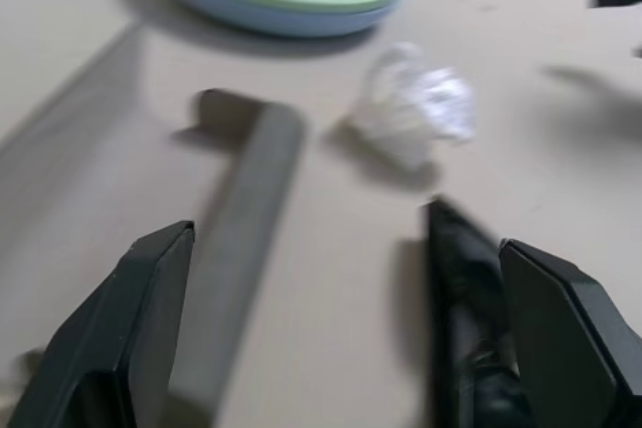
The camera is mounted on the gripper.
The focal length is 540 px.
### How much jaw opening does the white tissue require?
Around 0.055 meters.

